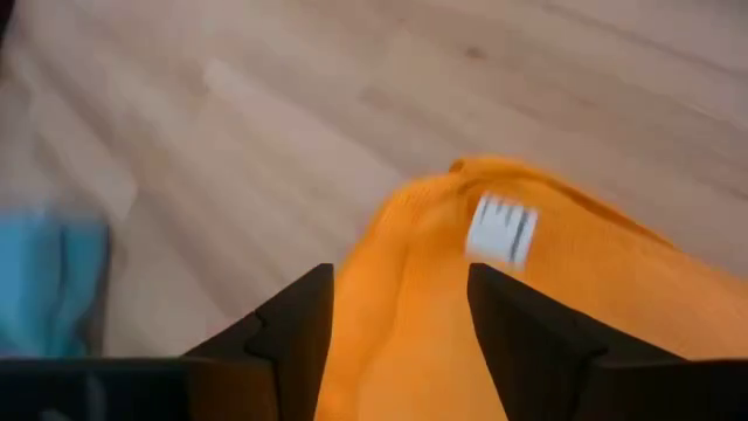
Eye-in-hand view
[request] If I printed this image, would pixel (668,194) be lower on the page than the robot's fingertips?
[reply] no
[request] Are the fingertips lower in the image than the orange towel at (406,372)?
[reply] no
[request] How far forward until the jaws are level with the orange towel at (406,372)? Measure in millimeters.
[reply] 51
